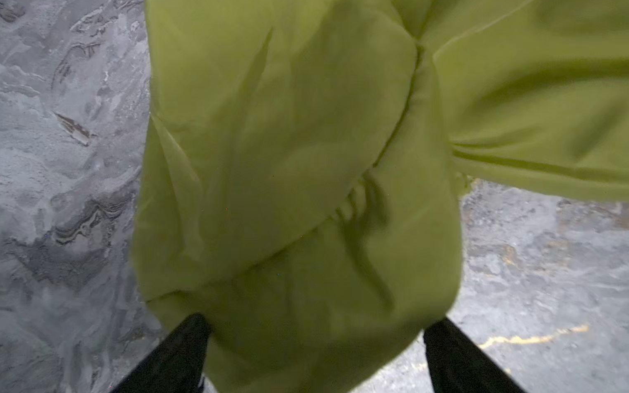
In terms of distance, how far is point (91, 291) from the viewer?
9.47 inches

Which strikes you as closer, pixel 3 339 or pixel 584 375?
pixel 584 375

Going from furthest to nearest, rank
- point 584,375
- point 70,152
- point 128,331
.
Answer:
point 70,152 > point 128,331 > point 584,375

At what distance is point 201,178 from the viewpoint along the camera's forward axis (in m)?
0.163

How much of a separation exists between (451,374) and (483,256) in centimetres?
9.8

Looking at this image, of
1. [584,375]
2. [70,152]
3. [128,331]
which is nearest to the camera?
[584,375]

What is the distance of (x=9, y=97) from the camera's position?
11.18 inches

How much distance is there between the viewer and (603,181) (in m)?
0.148

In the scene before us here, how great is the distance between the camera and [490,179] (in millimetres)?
166

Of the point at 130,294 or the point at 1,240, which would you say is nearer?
the point at 130,294

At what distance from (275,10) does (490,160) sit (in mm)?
156

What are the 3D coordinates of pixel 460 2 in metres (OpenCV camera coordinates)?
(0.083, -0.104, 0.151)

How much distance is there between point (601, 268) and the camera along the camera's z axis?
0.499 ft

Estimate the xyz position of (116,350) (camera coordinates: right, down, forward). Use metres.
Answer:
(-0.157, 0.114, 0.230)

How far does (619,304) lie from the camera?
0.491 ft

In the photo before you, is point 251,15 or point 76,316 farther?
point 76,316

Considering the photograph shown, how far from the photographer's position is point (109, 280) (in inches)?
9.30

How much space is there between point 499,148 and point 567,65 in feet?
0.182

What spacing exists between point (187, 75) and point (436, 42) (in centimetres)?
15.2

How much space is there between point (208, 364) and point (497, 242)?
16.6 centimetres

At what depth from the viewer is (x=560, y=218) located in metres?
0.158

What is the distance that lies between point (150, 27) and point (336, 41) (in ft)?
0.367

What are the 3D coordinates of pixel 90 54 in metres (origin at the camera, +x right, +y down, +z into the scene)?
(-0.214, -0.127, 0.260)
